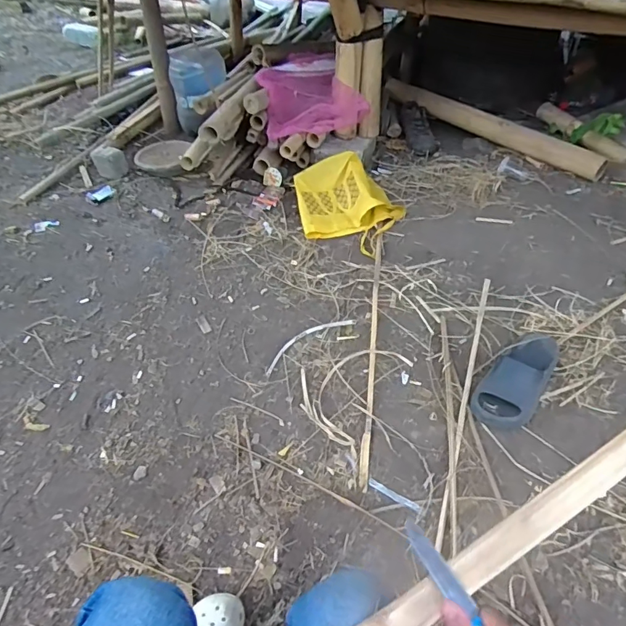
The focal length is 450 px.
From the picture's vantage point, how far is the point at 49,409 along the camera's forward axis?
1.07 m

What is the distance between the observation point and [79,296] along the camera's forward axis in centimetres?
132.6

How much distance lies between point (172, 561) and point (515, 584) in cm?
62.4

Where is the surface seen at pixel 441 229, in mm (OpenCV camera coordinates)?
(415, -266, 1471)

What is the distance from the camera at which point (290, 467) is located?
957mm

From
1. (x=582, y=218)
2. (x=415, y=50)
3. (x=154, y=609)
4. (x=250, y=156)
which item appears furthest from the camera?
(x=415, y=50)

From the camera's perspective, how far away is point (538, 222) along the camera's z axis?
142.4 cm

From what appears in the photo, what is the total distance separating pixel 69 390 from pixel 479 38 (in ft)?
7.14

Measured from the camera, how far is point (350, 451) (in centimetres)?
97.2

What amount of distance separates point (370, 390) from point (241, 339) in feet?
1.25

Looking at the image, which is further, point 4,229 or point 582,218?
point 4,229

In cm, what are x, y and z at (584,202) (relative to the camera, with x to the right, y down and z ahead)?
(88.2, -35.4, 147.9)

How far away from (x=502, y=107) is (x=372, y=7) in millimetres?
906

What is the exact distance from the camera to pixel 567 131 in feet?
5.60

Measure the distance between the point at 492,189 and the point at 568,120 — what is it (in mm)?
464

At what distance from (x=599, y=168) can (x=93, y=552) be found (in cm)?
183.6

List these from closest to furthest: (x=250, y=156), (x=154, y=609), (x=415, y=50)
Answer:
(x=154, y=609), (x=250, y=156), (x=415, y=50)

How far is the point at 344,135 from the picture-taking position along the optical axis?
1717 millimetres

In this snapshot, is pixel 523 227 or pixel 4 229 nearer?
pixel 523 227

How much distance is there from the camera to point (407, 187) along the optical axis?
1654 mm

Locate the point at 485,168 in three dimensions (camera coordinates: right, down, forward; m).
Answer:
(0.621, -0.517, 1.653)

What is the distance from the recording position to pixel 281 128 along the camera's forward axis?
1.70 meters
